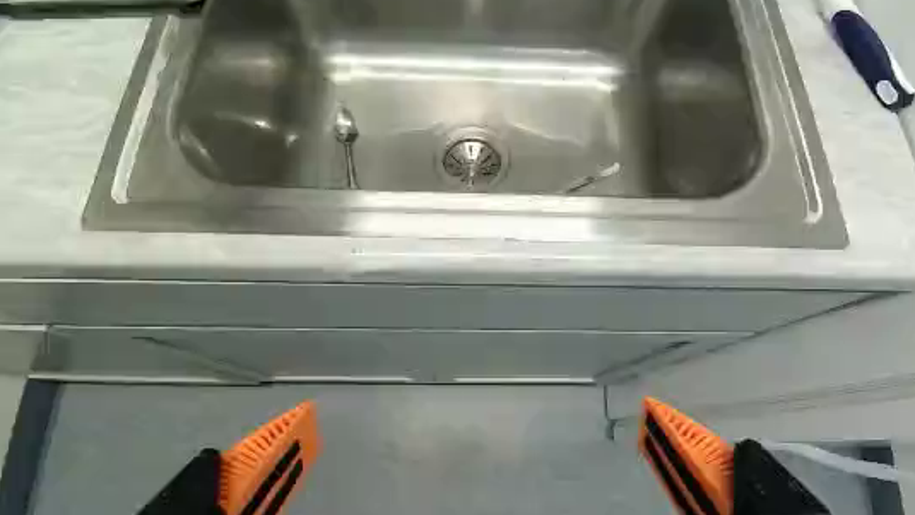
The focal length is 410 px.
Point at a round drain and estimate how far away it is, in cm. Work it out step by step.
Pixel: (472, 163)
Endpoints: (452, 140), (489, 185)
Size in the image = √((489 − 452)² + (185 − 140)²) = 58 px
Actual size ≈ 9.1 cm
Depth = focal length × actual size ÷ size in the image = 410 × 9.1 ÷ 58 = 64.3 cm
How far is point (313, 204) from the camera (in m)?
0.339
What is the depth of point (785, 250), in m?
0.343
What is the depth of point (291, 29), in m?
0.527
